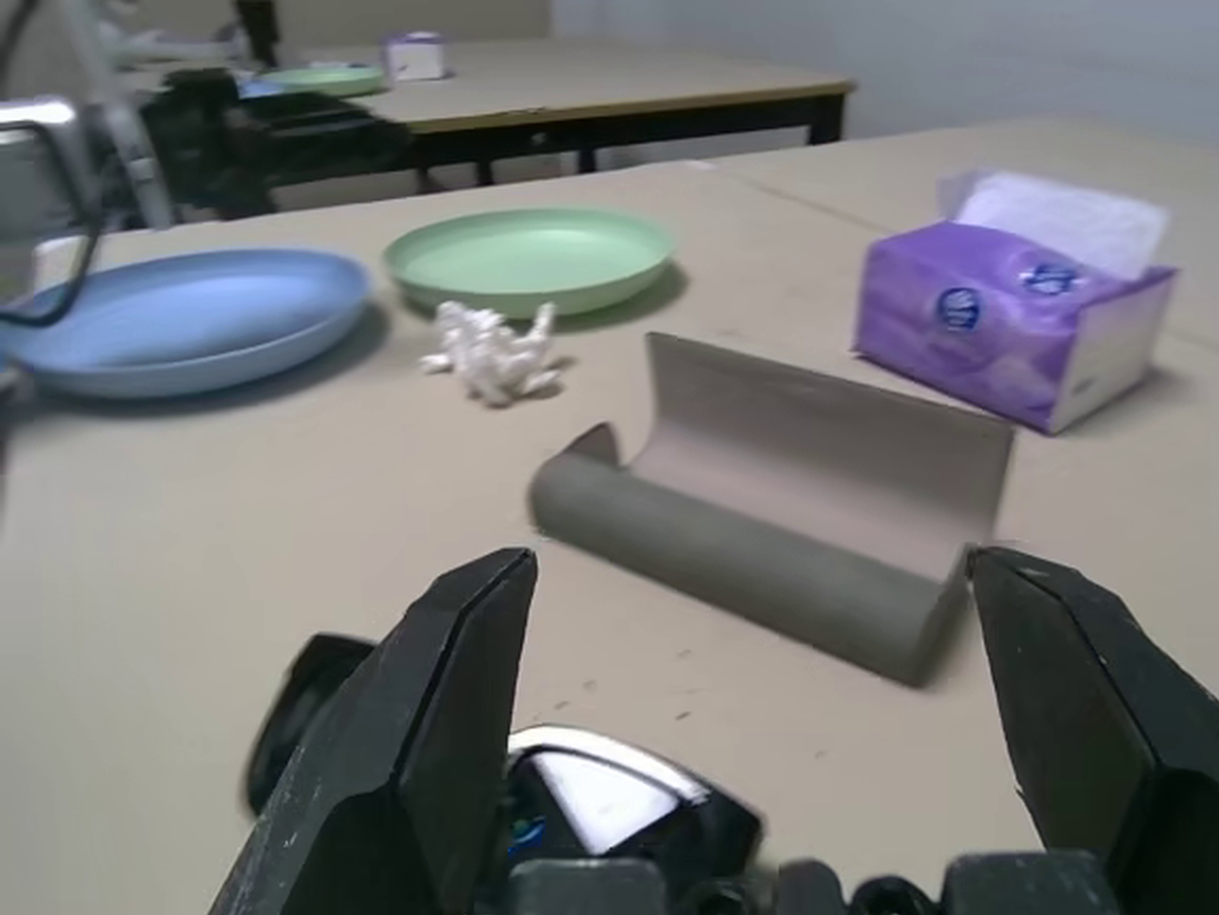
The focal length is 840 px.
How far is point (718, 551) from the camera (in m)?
0.273
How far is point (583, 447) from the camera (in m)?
0.321
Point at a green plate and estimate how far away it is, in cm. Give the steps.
Position in the image: (576, 259)
Opposite edges: (393, 274), (671, 251)
Apparent size = sqrt((671 - 393)**2 + (274 - 251)**2) = 279 px
Real size ~ 17.8 cm
Distance = focal length * real size / apparent size = 840 * 17.8 / 279 = 53.6 cm
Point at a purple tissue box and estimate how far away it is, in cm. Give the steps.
Position in the image: (976, 312)
Opposite edges: (861, 295), (1148, 359)
Apparent size = sqrt((1148 - 861)**2 + (359 - 295)**2) = 294 px
Real size ~ 14.1 cm
Distance = focal length * real size / apparent size = 840 * 14.1 / 294 = 40.3 cm
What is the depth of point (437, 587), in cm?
10.5
